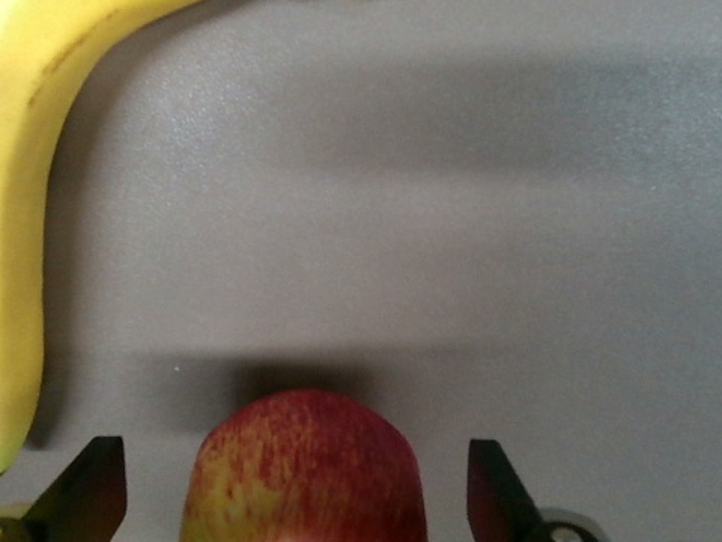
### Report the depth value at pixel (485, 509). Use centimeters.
approximately 13.8 cm

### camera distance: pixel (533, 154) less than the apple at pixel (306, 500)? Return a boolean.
false

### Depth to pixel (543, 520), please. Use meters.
approximately 0.122 m

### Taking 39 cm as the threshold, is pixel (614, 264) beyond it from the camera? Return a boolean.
false

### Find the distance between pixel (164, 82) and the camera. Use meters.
approximately 0.164 m

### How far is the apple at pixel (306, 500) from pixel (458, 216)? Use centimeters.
approximately 8.9 cm

